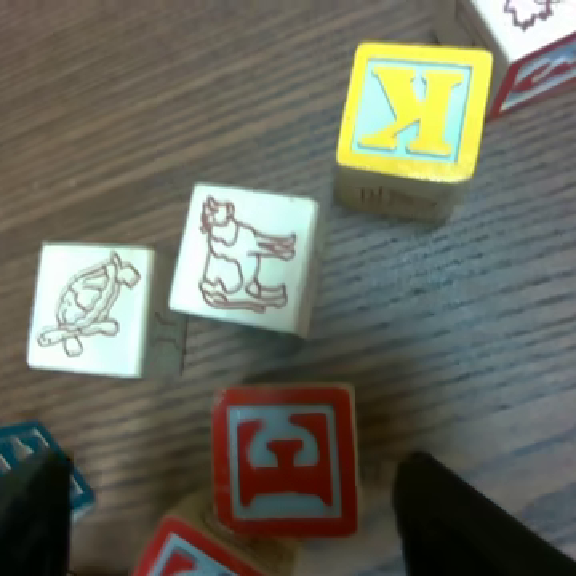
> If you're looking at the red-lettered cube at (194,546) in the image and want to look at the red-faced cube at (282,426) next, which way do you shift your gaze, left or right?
right
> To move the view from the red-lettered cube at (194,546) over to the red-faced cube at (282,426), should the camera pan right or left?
right
